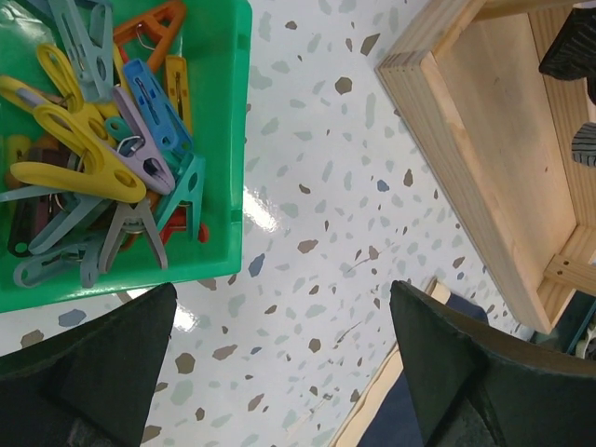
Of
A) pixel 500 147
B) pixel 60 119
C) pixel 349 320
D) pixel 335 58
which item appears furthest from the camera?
pixel 500 147

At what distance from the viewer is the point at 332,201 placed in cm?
34.1

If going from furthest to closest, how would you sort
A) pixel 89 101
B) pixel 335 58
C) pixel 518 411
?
1. pixel 335 58
2. pixel 89 101
3. pixel 518 411

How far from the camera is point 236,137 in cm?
18.9

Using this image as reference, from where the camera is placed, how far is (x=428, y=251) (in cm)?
44.7

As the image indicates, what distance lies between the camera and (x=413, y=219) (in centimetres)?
41.4

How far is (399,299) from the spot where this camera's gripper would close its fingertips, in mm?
46

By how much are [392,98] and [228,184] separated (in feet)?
0.714

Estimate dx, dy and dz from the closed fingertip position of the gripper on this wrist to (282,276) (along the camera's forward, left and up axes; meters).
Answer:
(0.183, 0.011, -0.021)

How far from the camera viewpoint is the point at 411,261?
1.417ft

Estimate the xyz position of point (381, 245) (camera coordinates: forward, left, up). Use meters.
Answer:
(0.395, -0.084, -0.020)

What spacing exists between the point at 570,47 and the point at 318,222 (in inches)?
8.90

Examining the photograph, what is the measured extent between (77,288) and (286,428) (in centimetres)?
30.4

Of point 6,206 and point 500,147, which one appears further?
point 500,147

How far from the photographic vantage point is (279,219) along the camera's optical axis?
31.3cm

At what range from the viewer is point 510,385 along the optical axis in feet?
0.215

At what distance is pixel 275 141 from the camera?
291 mm

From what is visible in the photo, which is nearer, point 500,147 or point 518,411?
point 518,411

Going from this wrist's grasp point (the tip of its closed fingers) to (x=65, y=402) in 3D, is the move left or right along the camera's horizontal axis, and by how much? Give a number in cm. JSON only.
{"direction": "left", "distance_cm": 4.3}

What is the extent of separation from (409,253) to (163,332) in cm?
34.1

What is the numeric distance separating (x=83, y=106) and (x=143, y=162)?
4.1cm

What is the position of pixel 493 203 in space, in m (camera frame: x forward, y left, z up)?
(0.401, -0.210, 0.026)

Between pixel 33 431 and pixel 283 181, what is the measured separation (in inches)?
9.91

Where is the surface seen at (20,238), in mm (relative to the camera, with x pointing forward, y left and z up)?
(169, 134, -6)

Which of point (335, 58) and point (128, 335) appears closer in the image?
point (128, 335)

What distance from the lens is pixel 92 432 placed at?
8.7cm

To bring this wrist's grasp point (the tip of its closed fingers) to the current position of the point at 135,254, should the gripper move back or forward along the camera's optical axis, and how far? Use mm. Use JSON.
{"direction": "forward", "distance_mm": 46}
